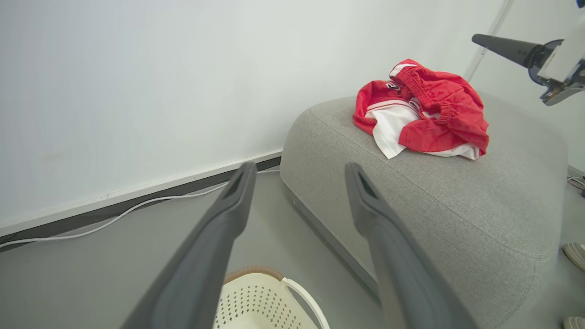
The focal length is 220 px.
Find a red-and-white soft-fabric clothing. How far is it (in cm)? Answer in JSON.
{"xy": [419, 110], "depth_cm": 39.2}
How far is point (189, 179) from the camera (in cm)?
59.2
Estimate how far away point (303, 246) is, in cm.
55.7
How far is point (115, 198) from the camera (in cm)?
49.2
